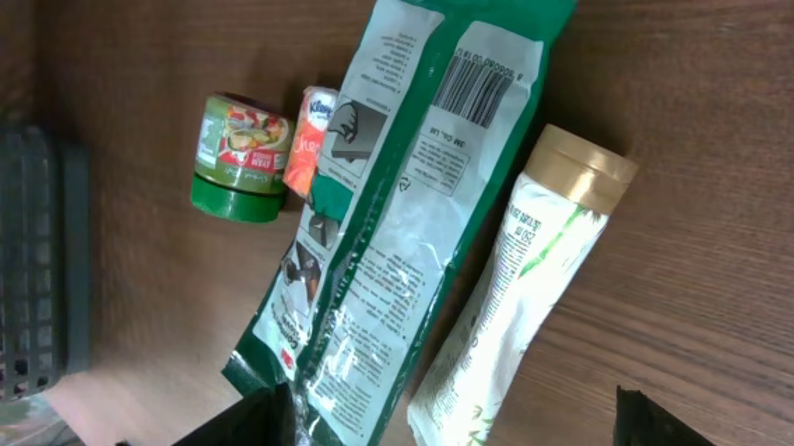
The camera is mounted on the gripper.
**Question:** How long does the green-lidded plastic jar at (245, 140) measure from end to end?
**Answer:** ~86 millimeters.

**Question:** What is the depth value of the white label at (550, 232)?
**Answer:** ~203 millimeters.

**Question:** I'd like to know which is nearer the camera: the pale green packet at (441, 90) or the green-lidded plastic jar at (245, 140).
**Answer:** The pale green packet.

